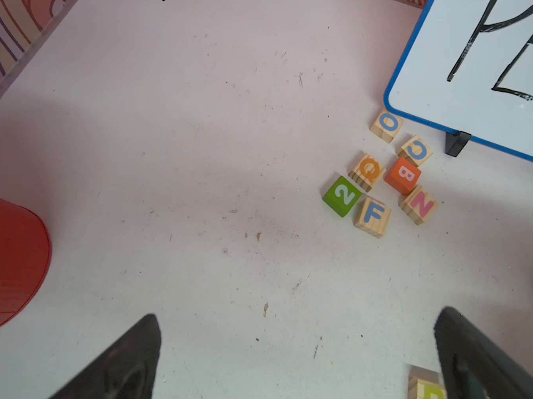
the whiteboard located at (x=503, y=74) relative offset (hand frame) (metres)	right: 0.23, then up: 0.05, then forward: 0.24
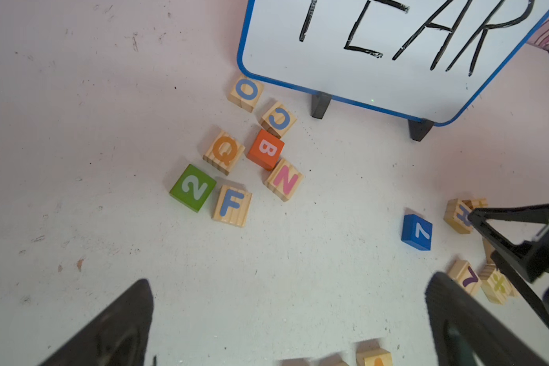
the whiteboard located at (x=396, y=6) relative offset (hand frame) (metres)	right: 0.11, then up: 0.08, then forward: 0.22
